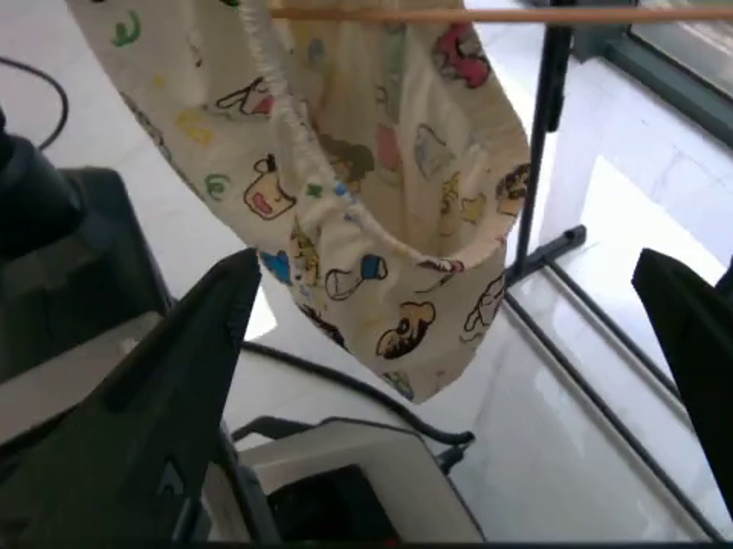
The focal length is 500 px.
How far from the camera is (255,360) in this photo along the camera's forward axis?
1.058m

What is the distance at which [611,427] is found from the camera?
1025 mm

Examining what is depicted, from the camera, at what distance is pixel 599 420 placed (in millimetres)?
1036

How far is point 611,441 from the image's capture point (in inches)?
39.58

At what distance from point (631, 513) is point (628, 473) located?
0.249 ft

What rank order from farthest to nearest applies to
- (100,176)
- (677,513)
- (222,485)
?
1. (677,513)
2. (100,176)
3. (222,485)

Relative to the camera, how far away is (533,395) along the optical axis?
3.563 ft

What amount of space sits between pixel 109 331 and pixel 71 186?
6.47 inches

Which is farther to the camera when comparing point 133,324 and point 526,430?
point 526,430

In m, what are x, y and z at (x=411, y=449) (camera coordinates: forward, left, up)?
(0.764, -0.072, -0.271)

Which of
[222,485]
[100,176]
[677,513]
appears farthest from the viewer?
[677,513]

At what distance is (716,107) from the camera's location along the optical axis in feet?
4.703

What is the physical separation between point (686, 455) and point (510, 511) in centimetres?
38.9

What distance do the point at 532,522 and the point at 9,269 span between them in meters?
0.941

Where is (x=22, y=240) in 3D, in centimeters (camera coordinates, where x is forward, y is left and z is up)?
(43.7, 28.8, 2.9)

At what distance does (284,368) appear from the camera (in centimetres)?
103.6

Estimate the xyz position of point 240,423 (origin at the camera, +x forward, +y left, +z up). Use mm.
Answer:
(989, 243, -291)

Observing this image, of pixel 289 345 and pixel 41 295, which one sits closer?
pixel 41 295

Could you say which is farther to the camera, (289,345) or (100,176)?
(289,345)

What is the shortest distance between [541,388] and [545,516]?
0.884 ft

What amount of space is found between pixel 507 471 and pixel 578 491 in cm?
14.3

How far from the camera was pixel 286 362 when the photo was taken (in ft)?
3.418

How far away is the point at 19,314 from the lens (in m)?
0.412
